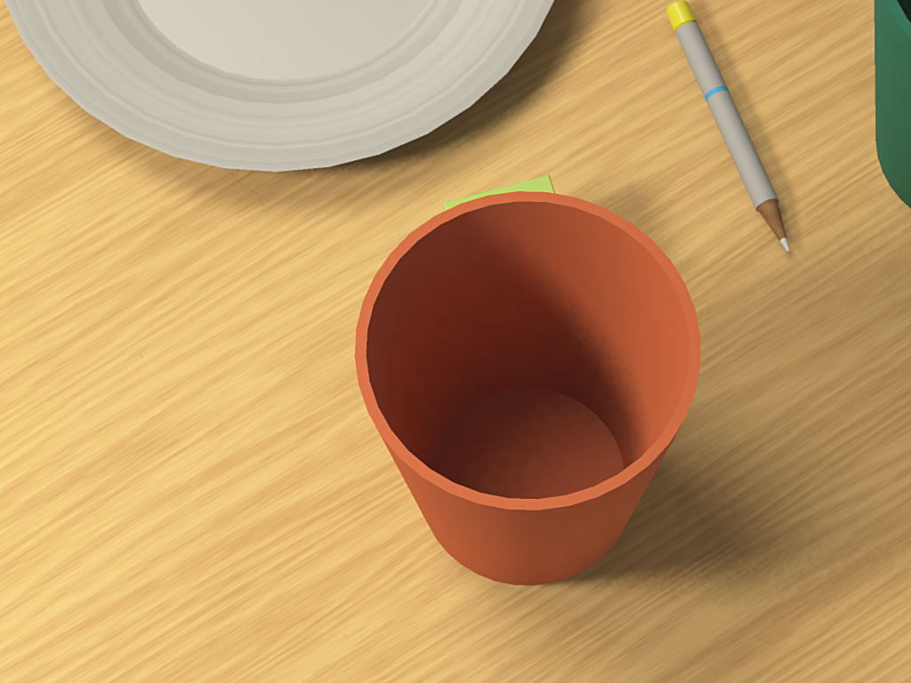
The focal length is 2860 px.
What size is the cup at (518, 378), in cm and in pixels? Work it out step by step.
Real size ≈ 9.0 cm
Edges: (366, 294), (662, 458)
Size in the image = √((662 − 366)² + (458 − 294)²) = 338 px
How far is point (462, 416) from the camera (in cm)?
85.3
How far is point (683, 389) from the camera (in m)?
0.75
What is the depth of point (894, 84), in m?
0.81
